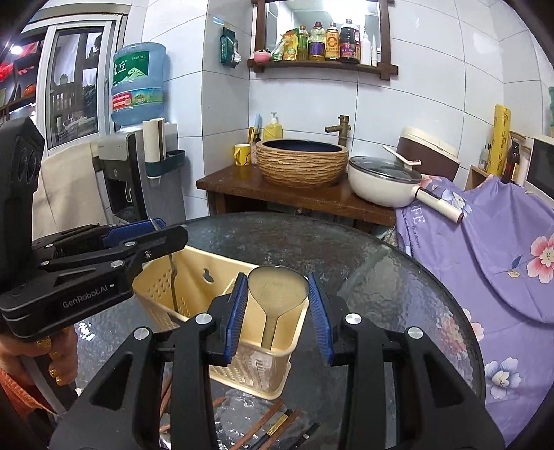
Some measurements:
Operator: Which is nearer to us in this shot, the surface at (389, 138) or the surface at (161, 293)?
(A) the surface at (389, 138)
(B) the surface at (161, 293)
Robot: B
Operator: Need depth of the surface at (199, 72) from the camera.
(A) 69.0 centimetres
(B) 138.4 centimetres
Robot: A
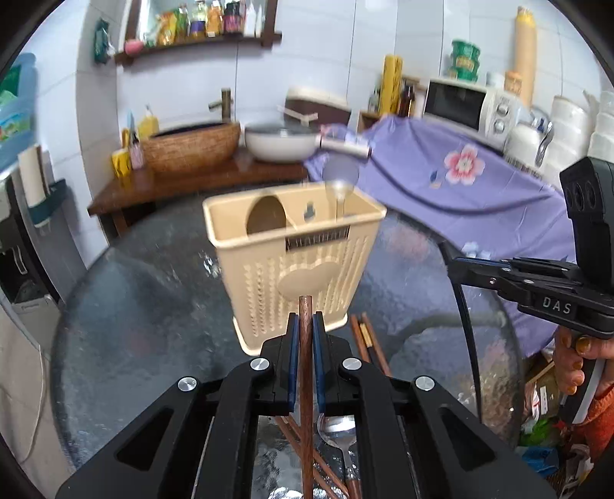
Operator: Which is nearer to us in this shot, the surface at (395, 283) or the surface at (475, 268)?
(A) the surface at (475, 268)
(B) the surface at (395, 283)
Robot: A
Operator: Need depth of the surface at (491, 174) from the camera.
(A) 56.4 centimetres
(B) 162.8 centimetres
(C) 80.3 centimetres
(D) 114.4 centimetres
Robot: A
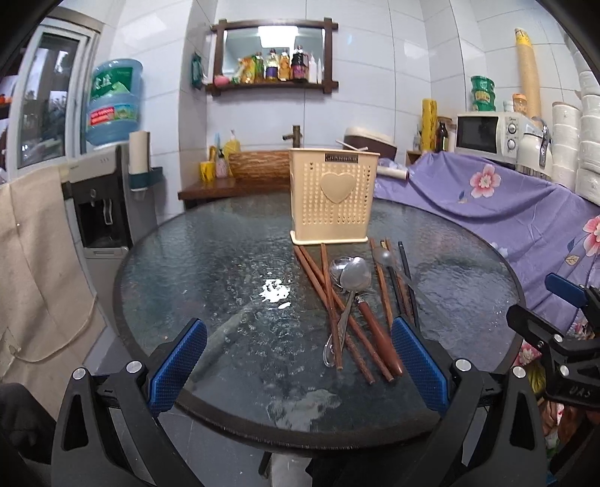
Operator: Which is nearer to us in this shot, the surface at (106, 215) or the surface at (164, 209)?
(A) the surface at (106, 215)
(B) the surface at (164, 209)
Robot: A
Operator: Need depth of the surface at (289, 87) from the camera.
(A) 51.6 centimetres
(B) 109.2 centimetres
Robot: B
